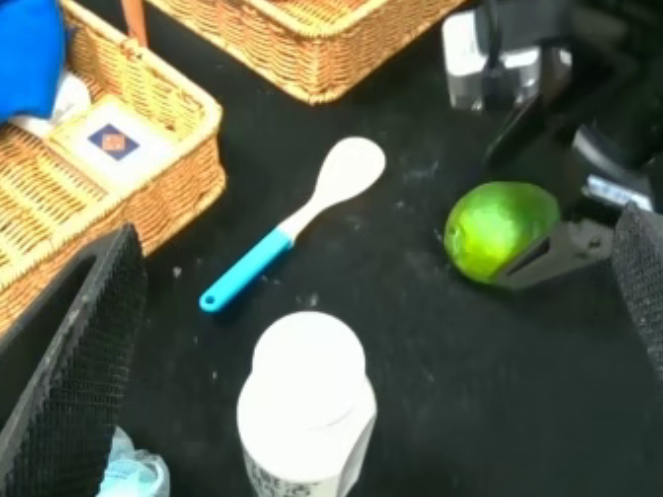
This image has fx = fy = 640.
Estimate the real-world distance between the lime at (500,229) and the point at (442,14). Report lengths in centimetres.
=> 28.2
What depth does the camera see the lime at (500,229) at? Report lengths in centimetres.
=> 38.3
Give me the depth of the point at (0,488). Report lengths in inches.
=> 2.8
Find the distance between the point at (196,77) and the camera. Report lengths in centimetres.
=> 52.0
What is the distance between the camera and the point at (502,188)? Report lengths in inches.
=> 15.7
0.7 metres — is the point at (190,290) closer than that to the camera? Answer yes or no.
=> yes
